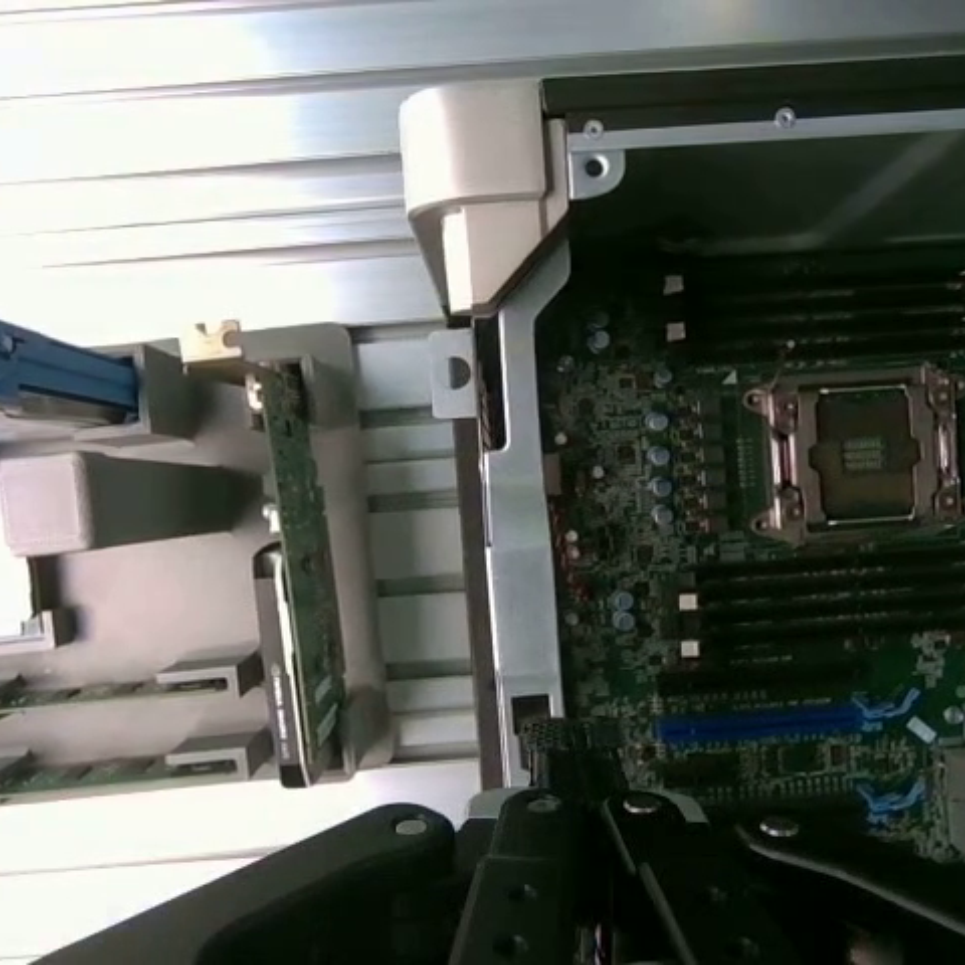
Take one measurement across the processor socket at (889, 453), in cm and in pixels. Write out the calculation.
True span ≈ 8.5 cm
Opposite edges: (768, 461), (955, 449)
Apparent span = √((955 − 768)² + (461 − 449)²) = 187 px
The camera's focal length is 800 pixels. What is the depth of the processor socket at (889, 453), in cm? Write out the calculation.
Depth = focal length × true span / apparent span = 800 × 8.5 / 187 = 36.4 cm
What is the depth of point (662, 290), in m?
0.34
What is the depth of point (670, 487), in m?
0.35
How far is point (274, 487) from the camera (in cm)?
28.5
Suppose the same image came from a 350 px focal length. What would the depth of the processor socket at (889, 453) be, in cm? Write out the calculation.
Depth = focal length × true span / apparent span = 350 × 8.5 / 187 = 15.9 cm
